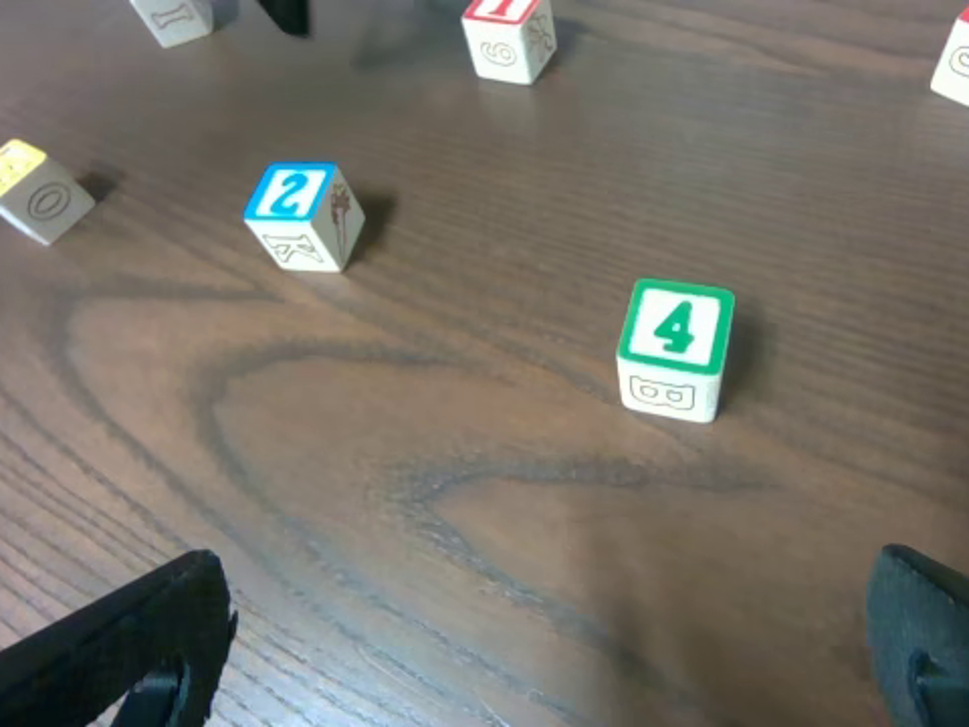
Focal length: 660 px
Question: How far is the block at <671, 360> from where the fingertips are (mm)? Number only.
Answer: 102

